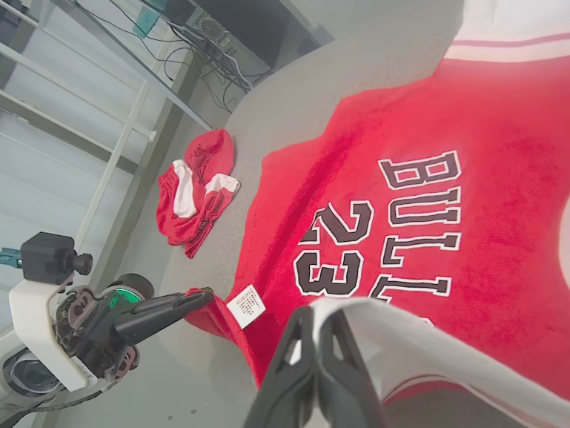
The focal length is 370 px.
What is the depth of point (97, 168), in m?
1.70
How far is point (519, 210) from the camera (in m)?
0.21
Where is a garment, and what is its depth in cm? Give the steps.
Location: (199, 185)
Opposite edges: (164, 234), (230, 137)
Apparent span = sqrt((230 - 164)**2 + (234 - 137)**2) = 117 px
Physical span ~ 17.9 cm
Depth = focal length * physical span / apparent span = 370 * 17.9 / 117 = 56.6 cm
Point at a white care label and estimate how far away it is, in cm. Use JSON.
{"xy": [244, 305], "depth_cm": 31.0}
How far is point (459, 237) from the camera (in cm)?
23.3
